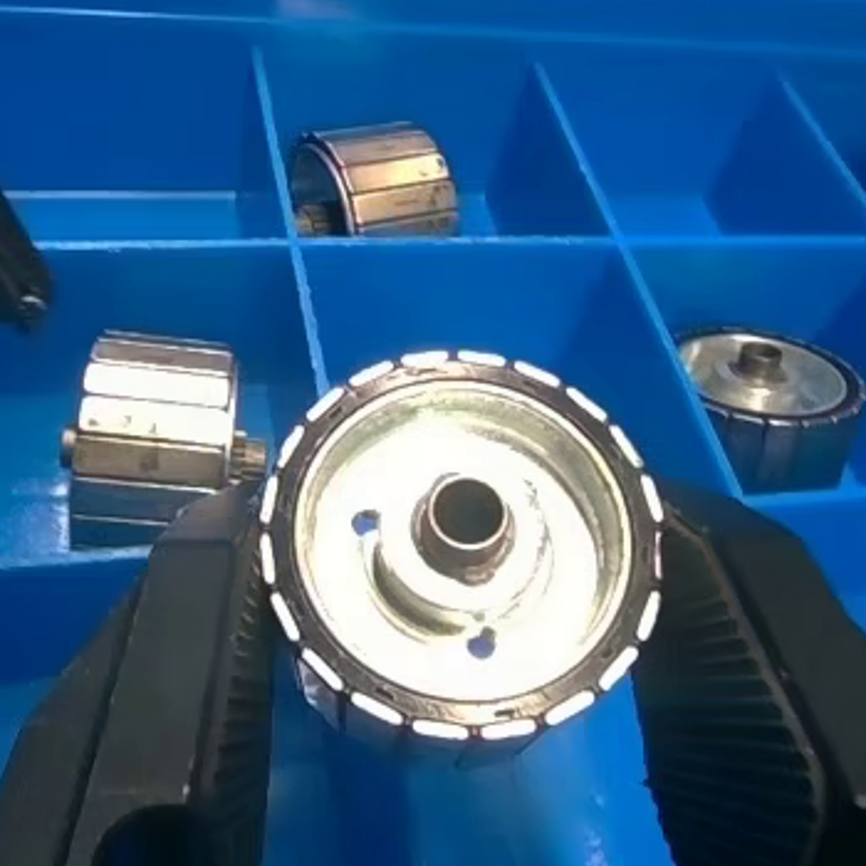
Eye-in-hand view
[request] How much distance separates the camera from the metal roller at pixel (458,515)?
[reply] The metal roller at pixel (458,515) sits about 8.6 centimetres away.
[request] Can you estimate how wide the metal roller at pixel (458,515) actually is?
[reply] Just about 3.5 centimetres.
